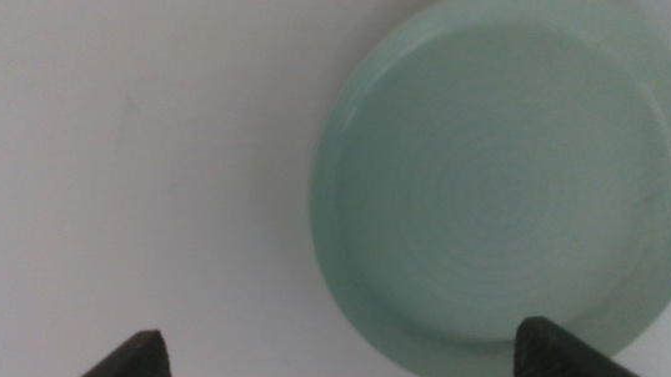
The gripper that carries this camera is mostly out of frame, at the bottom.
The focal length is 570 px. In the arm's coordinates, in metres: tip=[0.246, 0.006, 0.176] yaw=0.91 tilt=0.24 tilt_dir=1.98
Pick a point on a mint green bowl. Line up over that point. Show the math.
Mint green bowl: at (511, 176)
Going straight down, the gripper lands at: (299, 242)
Error right in the image ~ 0.102 m
Error up in the image ~ 0.029 m
Image right, in the arm's axes = (cos(yaw), sin(yaw)) = (cos(0.91), sin(0.91)) = (0.614, 0.790)
Image up, in the arm's axes = (-sin(yaw), cos(yaw)) = (-0.790, 0.614)
Move = error right * image right + error up * image up = 0.102 * (0.614, 0.790) + 0.029 * (-0.790, 0.614) = (0.040, 0.098) m
Goal = tip + move = (0.246, 0.006) + (0.040, 0.098) = (0.286, 0.104) m
Length of the move = sqrt(0.040**2 + 0.098**2) = 0.106 m
Lined up already (within 0.02 m)? 0.106 >= 0.02, so no
